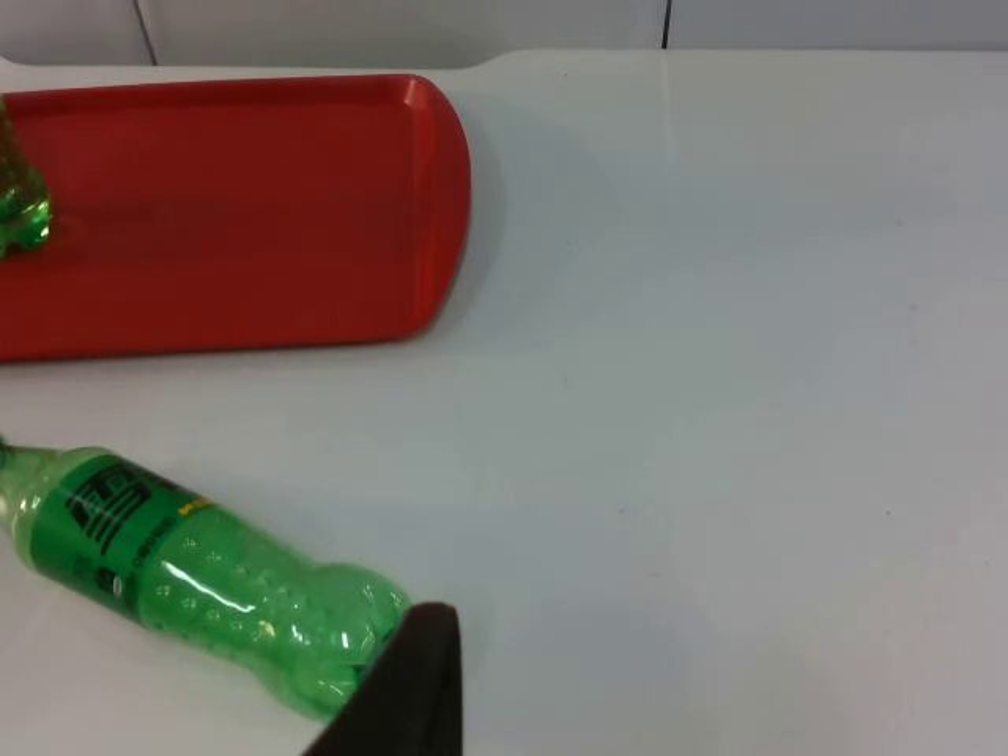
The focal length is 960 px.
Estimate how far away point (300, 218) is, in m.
0.61
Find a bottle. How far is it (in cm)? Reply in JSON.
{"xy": [92, 520], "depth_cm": 39.7}
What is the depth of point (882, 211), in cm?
59.9
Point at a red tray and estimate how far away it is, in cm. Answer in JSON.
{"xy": [274, 211], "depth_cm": 61.2}
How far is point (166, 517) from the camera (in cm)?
39.7
